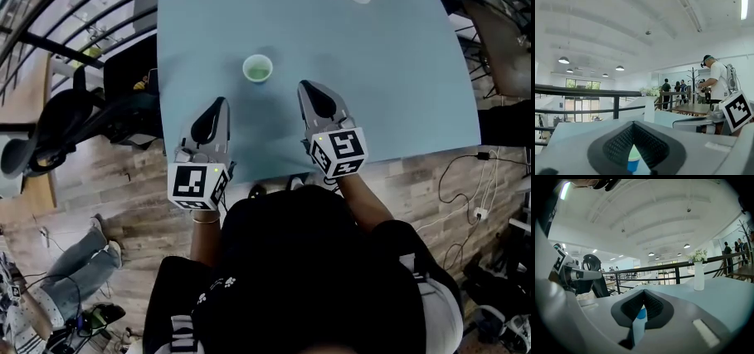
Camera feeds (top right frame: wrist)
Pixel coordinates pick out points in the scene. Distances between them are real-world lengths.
How far apart, point to point, are the spot at column 684, row 40 and the spot at column 626, row 20? 2.71 m.
Which is farther out, the spot at column 684, row 40 or the spot at column 666, row 19? The spot at column 684, row 40.
Depth reading at the spot at column 583, row 26? 2.42 m.
Taking depth into account, what's the distance between the spot at column 617, row 52 and the spot at column 678, row 30? 3.88 m.
Depth check: which is nearer the camera, the spot at column 617, row 52 or the spot at column 626, row 20? The spot at column 626, row 20.
Work out how far the spot at column 678, row 30 is from the camera's viewpoint. 3.08 m.
